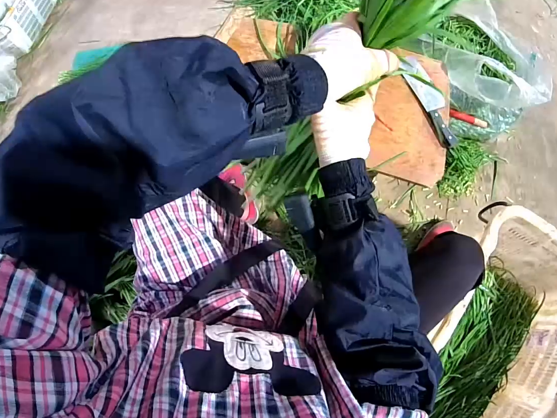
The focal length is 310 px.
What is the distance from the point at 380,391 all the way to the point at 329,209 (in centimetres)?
19.5

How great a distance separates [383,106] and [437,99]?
0.502 ft

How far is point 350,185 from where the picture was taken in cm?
30.1

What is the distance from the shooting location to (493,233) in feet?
1.59

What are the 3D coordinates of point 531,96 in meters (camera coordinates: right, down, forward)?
(0.624, -0.243, 0.532)

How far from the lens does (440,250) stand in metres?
0.43

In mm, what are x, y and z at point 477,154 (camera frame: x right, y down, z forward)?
(641, -151, 838)

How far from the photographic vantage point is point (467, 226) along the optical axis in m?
0.83

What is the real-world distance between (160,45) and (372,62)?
0.579ft

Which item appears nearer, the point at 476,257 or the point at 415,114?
the point at 476,257

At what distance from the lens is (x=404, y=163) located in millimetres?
609

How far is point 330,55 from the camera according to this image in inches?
9.32

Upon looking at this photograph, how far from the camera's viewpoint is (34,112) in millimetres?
141

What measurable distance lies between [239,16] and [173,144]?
124.1 centimetres

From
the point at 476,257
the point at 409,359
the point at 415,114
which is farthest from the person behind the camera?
the point at 415,114

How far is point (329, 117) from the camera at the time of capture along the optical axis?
30.2 cm

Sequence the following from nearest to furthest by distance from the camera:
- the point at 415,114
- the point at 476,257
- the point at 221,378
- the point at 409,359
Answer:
the point at 221,378 → the point at 409,359 → the point at 476,257 → the point at 415,114

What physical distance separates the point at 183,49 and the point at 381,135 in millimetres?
544

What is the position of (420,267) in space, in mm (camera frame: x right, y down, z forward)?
(208, 92, 420)

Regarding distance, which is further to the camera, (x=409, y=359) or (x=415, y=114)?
(x=415, y=114)

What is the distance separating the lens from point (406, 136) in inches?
24.46

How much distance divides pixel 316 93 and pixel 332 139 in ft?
0.26
